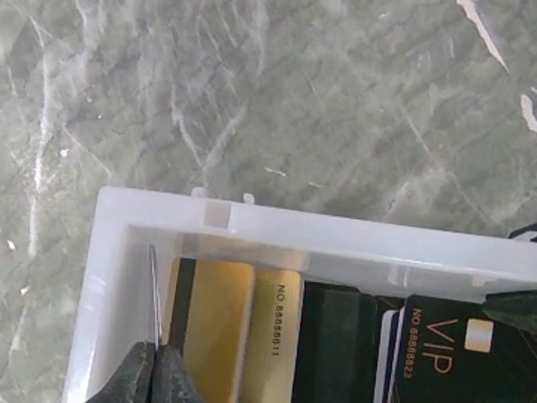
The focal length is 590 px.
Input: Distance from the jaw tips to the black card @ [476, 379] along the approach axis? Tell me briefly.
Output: Approx. 25 millimetres.
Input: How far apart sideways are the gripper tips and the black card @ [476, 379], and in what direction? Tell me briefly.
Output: From here, 100 millimetres to the right.
